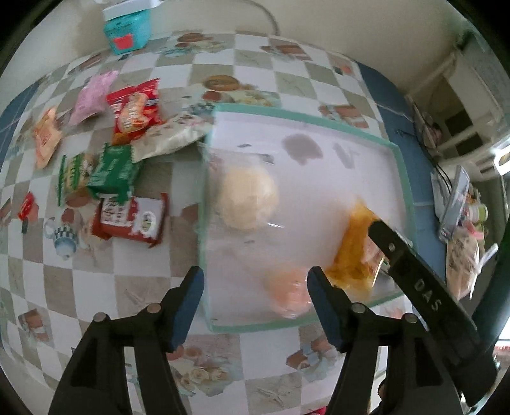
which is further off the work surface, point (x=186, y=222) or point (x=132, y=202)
Point (x=132, y=202)
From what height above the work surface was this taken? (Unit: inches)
7.6 inches
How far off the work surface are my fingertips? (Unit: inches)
2.4 inches
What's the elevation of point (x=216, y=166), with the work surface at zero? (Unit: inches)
1.2 inches
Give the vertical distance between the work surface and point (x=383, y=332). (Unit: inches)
5.5 inches
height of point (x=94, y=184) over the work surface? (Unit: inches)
1.9 inches
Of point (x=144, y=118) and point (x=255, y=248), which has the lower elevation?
Point (x=255, y=248)
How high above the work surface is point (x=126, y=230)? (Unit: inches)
1.0 inches
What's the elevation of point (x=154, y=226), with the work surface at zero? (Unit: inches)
1.0 inches
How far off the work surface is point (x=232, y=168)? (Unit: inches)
1.5 inches
